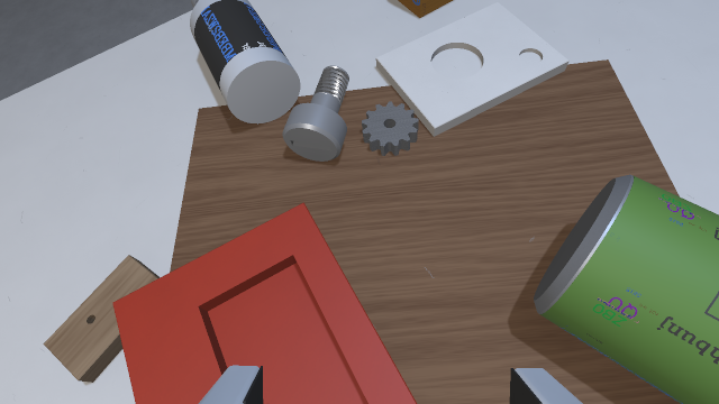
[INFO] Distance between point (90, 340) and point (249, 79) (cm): 17.3
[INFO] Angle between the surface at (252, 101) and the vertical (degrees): 0
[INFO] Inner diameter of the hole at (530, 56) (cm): 1.6
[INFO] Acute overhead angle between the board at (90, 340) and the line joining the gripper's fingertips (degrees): 56
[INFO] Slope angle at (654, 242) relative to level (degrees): 9
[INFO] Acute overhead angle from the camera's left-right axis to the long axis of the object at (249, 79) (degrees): 62
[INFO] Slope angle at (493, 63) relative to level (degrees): 0
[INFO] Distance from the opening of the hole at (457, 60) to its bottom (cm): 0.5
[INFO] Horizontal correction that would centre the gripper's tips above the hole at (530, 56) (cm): 24.3
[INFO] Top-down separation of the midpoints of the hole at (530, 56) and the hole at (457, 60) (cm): 5.1
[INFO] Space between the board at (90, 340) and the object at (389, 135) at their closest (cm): 14.8
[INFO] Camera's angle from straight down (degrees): 29
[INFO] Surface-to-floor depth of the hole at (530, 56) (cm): 0.3
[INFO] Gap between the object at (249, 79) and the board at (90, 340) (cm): 10.8
